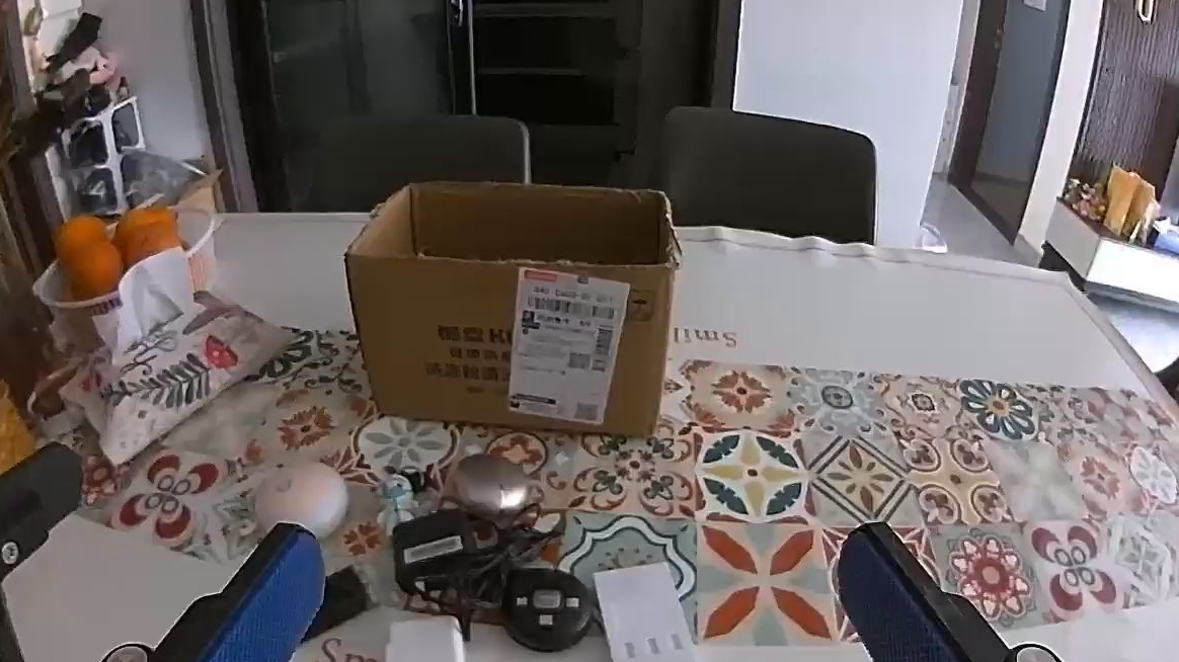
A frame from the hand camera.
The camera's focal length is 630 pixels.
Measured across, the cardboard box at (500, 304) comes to 233 millimetres.
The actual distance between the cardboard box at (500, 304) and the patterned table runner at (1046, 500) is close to 492 millimetres.
